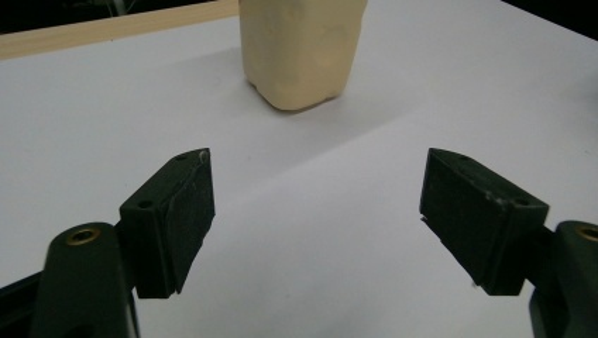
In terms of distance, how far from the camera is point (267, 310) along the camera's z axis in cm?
17.0

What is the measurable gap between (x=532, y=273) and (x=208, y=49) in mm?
348

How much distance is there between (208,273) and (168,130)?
131 mm

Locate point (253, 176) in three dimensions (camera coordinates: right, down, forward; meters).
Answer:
(-0.034, 0.006, 0.230)

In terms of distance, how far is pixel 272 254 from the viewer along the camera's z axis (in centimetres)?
19.1

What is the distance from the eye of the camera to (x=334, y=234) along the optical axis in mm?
205

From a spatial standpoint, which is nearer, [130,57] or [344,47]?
[344,47]

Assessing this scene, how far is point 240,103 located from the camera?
284 mm

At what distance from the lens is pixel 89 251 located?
64 mm

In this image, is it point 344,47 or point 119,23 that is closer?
point 344,47

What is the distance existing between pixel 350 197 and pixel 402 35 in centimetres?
28.6

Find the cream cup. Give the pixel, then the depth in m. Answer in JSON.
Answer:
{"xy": [303, 48], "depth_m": 0.227}

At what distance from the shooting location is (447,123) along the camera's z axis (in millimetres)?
294

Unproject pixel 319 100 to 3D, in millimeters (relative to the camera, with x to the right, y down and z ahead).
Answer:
(19, -63, 282)

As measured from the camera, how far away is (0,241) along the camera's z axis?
7.07 inches

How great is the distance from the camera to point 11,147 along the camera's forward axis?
8.85 inches

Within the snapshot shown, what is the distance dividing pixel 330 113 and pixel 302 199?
0.103 m

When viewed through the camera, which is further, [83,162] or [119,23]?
[119,23]
